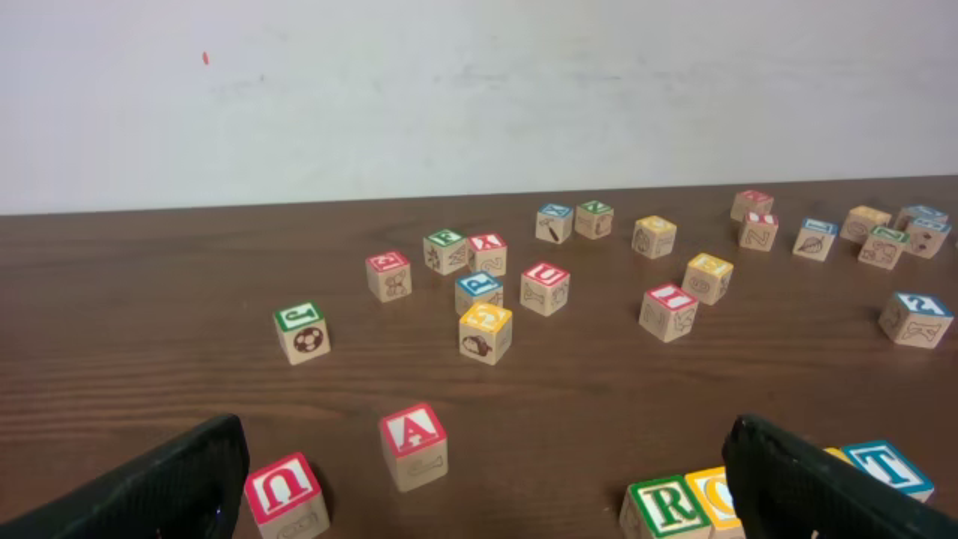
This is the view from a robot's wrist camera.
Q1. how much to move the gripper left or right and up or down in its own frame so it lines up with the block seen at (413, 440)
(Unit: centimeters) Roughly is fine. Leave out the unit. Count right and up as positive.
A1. -4, -12

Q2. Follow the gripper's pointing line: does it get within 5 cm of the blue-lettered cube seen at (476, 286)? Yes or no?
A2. No

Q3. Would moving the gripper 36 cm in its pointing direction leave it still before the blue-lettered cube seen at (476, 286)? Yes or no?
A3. No

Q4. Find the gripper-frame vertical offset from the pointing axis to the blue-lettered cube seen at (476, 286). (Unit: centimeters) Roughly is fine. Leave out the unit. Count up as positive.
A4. -11

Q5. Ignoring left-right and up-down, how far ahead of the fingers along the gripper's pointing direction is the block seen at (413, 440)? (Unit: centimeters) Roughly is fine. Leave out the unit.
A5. 12

